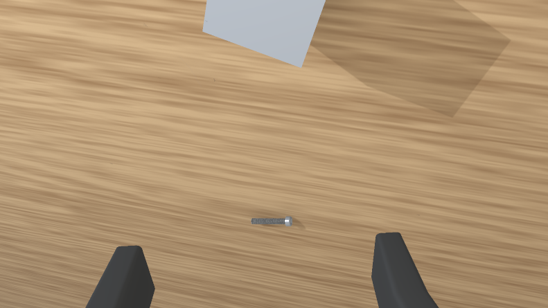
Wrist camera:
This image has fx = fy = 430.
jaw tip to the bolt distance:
26.8 cm
